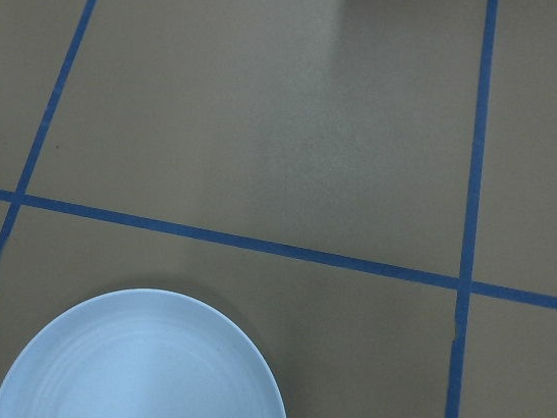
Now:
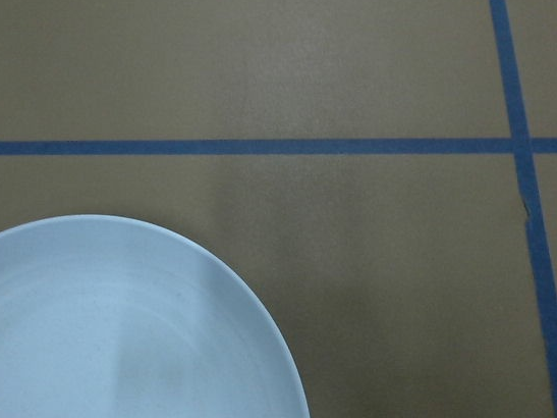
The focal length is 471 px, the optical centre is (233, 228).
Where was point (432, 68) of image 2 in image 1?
[417, 214]
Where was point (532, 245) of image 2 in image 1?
[453, 357]
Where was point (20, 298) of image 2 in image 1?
[115, 333]
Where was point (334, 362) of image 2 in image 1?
[310, 410]
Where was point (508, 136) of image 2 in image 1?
[457, 276]
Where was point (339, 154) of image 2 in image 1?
[340, 267]
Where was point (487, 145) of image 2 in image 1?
[441, 280]
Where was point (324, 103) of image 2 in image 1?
[336, 226]
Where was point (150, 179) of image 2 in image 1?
[208, 260]
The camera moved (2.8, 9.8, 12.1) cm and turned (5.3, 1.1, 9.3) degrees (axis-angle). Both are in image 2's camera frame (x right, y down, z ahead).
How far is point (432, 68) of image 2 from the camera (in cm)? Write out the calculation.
In image 1: (417, 214)
Lens distortion: small
Corrected for the turn = (417, 214) rotated by (-5.3, -1.1, -9.3) degrees = (405, 229)
Parallax in y = 229 - 68 = 161 px
Pixels from centre = 229 - 228 = 1 px
Depth = (focal length * move down - pixels from centre * move ahead) / parallax = (471 * 9.8 - 1 * 12.1) / 161 = (4615.8 - 12.1) / 161 = 4603.7 / 161 = 28.6 cm
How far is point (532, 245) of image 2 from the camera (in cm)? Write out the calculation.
In image 1: (453, 357)
Lens distortion: small
Corrected for the turn = (453, 357) rotated by (-5.3, -1.1, -9.3) degrees = (470, 366)
Parallax in y = 366 - 245 = 121 px
Pixels from centre = 366 - 228 = 138 px
Depth = (focal length * move down - pixels from centre * move ahead) / parallax = (471 * 9.8 - 138 * 12.1) / 121 = (4615.8 - 1669.8) / 121 = 2946 / 121 = 24.3 cm
